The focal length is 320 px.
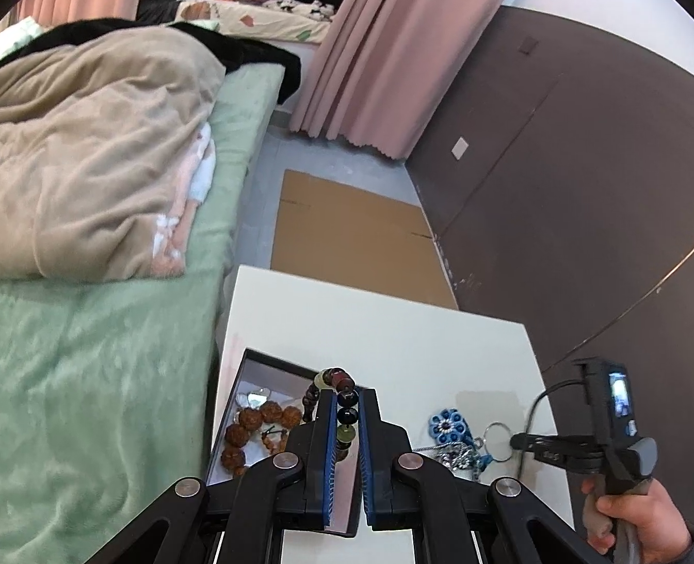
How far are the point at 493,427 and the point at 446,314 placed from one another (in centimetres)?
16.2

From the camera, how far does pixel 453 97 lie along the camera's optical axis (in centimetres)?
138.7

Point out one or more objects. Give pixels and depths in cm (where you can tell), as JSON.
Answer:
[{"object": "green sheet", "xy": [59, 371]}, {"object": "dark beaded bracelet", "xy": [340, 385]}, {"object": "brown wall", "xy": [601, 190], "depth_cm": 62.9}, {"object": "black jewelry box", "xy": [260, 366], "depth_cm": 22.8}]

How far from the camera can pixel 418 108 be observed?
56.39 inches

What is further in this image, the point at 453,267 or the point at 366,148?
the point at 366,148

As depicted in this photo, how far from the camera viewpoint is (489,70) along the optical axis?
1.126 m

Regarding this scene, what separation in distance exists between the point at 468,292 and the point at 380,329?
0.862 m

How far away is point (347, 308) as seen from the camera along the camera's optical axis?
0.355 m

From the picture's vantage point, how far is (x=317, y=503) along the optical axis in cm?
6.1

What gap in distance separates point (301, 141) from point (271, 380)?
1546mm

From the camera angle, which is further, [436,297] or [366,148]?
[366,148]

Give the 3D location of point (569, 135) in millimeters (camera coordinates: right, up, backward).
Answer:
(686, 479, -735)

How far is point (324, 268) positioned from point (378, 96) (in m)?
1.001

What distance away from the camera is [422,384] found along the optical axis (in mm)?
327

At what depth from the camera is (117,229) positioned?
0.826 ft

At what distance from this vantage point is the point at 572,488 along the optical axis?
1.642ft

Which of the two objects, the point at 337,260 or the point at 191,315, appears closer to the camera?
the point at 191,315

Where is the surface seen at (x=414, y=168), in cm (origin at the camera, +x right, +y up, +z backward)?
(37.6, 64.3, -167.9)
